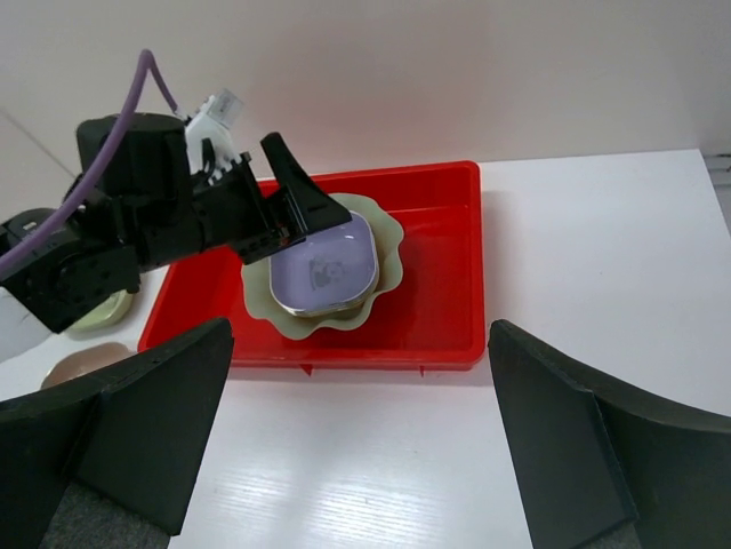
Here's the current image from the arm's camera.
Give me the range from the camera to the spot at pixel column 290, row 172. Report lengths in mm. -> 413 millimetres.
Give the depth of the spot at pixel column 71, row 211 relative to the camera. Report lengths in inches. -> It's about 11.4 inches away.
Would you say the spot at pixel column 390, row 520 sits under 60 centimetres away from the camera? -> yes
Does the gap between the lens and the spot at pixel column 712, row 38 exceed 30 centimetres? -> yes
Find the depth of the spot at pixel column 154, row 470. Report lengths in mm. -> Its depth is about 99 millimetres.
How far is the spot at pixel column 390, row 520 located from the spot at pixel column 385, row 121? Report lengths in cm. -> My estimate is 52.4 centimetres.
